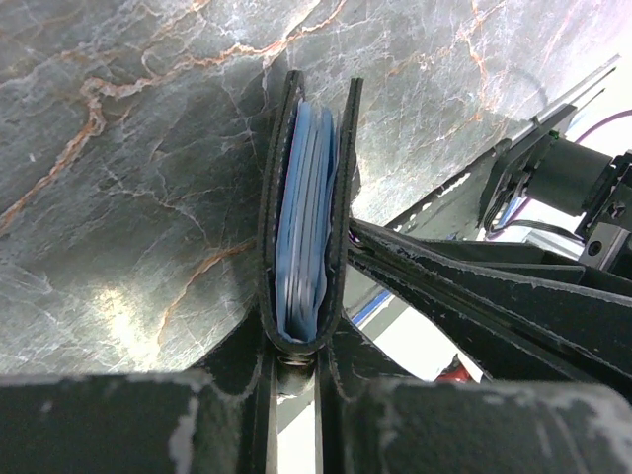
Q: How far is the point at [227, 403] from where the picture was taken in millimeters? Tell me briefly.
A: Around 41 mm.
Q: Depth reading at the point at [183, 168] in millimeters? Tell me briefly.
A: It's about 111 mm away.
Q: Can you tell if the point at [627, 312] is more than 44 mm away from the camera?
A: Yes
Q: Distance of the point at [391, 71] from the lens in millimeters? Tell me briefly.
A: It's roughly 164 mm from the lens.
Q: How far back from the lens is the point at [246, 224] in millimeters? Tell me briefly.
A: The camera is 143 mm from the point at [246, 224].
